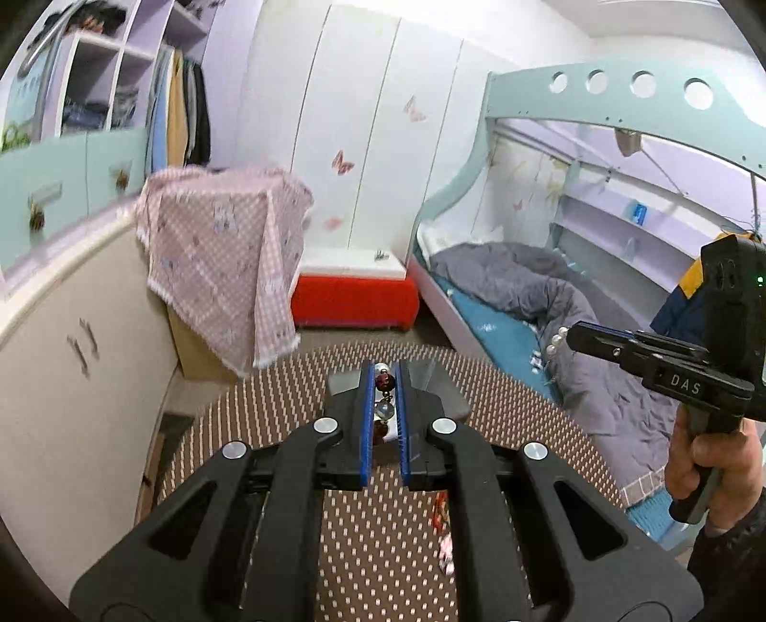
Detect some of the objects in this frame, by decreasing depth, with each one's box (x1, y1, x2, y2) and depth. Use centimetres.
white pillow: [416, 221, 503, 268]; 164.7 cm
red storage box: [292, 275, 419, 331]; 145.3 cm
gray blanket: [430, 243, 677, 505]; 132.7 cm
pink plaid cloth: [136, 167, 313, 377]; 84.0 cm
hanging clothes: [167, 50, 188, 167]; 80.1 cm
gray box: [327, 359, 470, 422]; 34.0 cm

